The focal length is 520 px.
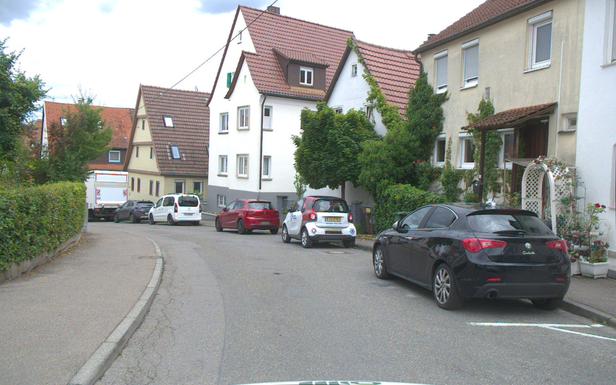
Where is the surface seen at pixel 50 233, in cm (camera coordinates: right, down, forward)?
(-501, 80, 988)

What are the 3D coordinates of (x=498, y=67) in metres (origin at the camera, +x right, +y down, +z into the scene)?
(5.27, -3.30, 14.73)

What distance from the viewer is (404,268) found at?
28.7 ft

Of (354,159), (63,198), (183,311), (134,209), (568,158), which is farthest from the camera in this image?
(134,209)

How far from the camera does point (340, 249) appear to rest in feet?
51.0

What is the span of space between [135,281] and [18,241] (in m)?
1.91

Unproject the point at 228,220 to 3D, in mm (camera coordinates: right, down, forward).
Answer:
(-3641, 1280, 22401)

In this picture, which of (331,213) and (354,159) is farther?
(354,159)

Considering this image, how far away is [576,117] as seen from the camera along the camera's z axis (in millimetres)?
12178

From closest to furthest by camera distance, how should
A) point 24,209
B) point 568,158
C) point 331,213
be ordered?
1. point 24,209
2. point 568,158
3. point 331,213

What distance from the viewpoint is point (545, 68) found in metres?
13.0

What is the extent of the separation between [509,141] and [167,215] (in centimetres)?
2112

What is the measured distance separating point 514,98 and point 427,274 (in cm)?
800

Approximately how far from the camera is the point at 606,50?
36.8ft

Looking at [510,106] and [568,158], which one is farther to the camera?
[510,106]

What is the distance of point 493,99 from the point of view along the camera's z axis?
14.9m

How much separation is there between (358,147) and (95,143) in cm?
996

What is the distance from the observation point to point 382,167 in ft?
59.2

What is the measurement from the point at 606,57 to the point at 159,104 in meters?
37.2

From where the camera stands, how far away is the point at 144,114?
140ft

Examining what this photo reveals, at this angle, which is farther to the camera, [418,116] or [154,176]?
[154,176]

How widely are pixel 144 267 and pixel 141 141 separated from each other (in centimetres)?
3622

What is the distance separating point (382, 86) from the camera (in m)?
23.1
